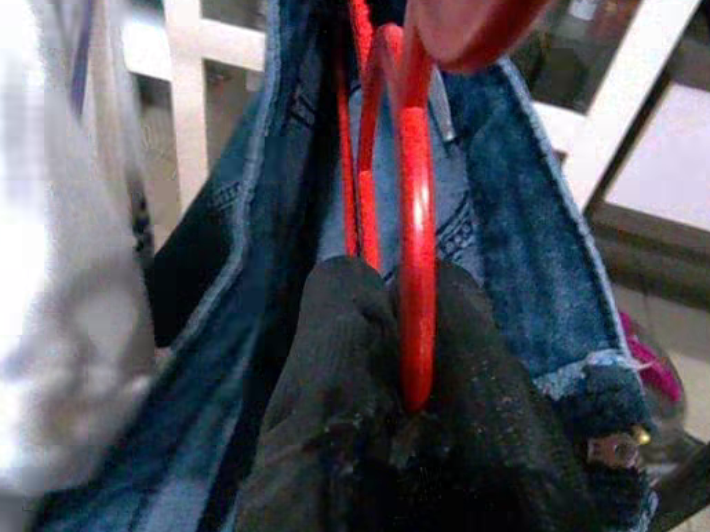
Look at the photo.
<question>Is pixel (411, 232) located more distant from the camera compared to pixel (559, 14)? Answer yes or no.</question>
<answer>no</answer>
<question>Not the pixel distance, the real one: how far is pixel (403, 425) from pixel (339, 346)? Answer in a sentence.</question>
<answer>Pixel (403, 425) and pixel (339, 346) sit about 1.1 centimetres from each other.</answer>
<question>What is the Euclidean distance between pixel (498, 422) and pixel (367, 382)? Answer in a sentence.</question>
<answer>Measured in 3D, the distance from pixel (498, 422) to pixel (367, 382) is 1.5 centimetres.</answer>
